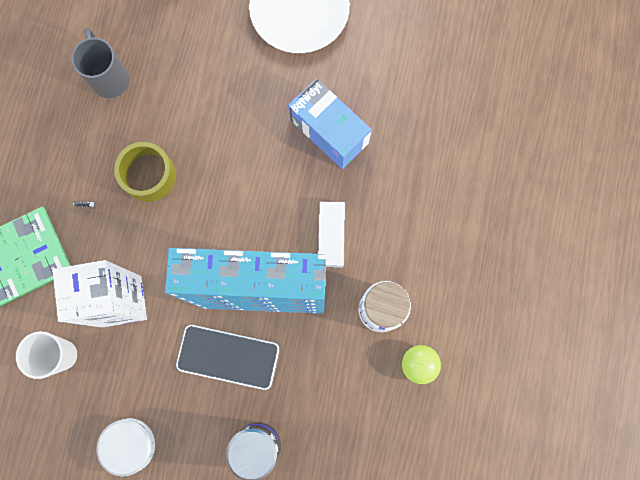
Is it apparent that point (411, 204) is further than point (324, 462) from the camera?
Yes

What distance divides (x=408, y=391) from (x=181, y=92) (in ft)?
2.106

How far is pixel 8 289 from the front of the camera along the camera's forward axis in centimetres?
113.6

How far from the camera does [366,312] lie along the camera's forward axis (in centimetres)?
101.8

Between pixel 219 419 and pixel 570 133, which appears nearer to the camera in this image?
pixel 219 419

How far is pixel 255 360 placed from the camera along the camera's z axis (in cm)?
111.6

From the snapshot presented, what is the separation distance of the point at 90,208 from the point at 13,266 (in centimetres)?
15.7

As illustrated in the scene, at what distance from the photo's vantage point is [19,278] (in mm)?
1139

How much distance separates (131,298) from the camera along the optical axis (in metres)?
1.061

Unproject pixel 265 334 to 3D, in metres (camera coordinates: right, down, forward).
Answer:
(-0.090, 0.156, 1.131)

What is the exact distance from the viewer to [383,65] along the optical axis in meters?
1.209

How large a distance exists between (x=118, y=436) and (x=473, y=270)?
0.631 metres

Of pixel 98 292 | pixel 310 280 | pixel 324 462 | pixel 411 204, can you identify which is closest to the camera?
pixel 310 280

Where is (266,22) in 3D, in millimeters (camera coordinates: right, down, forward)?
(-95, -385, 1212)

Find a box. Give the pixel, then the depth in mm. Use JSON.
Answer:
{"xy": [329, 123], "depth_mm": 1115}

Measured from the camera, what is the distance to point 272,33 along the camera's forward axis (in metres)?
1.207

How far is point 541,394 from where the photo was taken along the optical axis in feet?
3.650

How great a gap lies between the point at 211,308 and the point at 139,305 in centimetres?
11.5
